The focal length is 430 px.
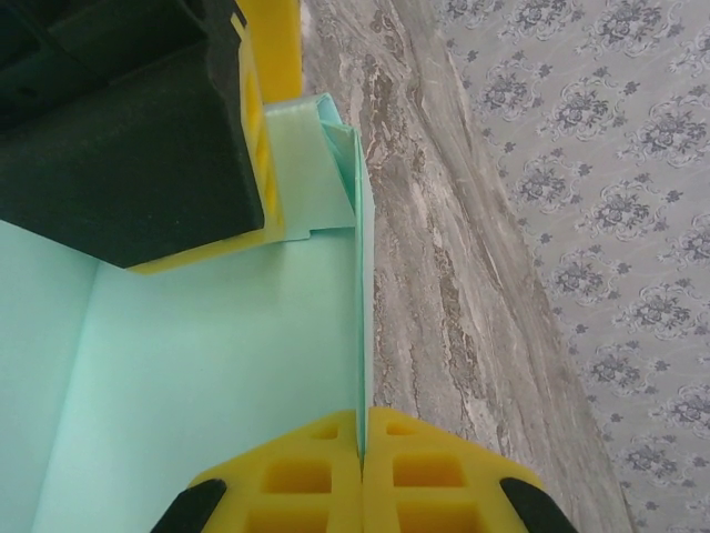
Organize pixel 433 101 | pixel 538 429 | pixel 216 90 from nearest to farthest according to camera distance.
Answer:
pixel 216 90, pixel 538 429, pixel 433 101

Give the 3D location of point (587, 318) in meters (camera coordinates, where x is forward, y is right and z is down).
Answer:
(0.507, 0.272, 0.060)

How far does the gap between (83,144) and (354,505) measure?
6.8cm

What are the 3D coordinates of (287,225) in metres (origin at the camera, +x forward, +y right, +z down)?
(0.125, -0.020, -0.012)

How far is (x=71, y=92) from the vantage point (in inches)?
2.66

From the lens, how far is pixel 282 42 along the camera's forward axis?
147 mm

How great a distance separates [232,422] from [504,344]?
31.4 centimetres

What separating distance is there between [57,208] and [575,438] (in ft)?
1.626

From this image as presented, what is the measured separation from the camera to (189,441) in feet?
0.397

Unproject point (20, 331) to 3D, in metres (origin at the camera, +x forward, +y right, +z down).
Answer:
(0.119, -0.093, 0.018)

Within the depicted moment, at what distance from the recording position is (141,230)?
87 millimetres

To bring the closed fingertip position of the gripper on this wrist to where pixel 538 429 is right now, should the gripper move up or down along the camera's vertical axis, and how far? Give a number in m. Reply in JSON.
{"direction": "down", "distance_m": 0.110}

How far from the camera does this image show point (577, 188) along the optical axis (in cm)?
47.9

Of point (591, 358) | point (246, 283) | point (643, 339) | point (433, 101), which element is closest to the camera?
point (246, 283)

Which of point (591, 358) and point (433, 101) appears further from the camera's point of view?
point (591, 358)

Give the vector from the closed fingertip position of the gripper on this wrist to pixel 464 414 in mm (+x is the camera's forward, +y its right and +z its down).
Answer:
(214, 76, 70)

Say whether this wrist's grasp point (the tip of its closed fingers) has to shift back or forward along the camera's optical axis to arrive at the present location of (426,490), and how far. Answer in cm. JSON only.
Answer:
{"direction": "back", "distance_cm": 3.2}

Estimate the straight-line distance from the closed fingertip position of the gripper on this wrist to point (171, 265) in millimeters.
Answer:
57

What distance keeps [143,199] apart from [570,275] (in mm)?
516

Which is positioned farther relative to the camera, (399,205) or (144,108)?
(399,205)

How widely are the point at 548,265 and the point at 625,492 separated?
0.299 meters

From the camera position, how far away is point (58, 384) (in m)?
0.128

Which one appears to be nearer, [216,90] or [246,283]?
[216,90]

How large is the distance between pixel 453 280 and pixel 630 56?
0.985 feet

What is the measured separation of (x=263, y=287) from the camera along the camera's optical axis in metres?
0.130

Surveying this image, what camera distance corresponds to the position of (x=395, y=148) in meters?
0.344

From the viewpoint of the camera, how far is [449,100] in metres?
0.455
